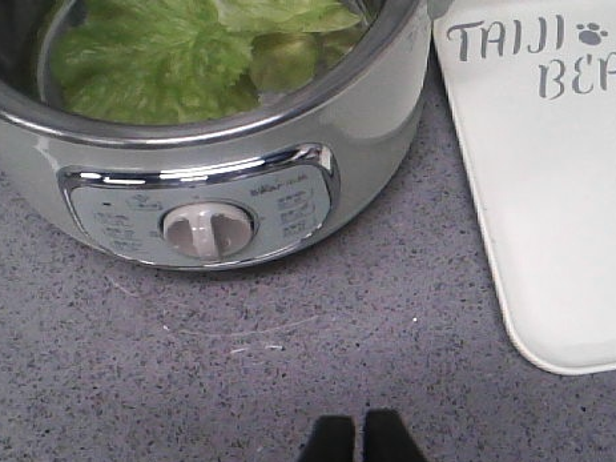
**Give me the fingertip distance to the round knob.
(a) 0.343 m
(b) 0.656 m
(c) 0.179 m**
(c)

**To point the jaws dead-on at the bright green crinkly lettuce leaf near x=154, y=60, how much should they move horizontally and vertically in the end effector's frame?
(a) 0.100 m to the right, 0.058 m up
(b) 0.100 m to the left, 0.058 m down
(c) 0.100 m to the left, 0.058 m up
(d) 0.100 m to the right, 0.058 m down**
(c)

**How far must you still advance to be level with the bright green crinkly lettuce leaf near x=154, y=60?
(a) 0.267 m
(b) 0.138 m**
(a)

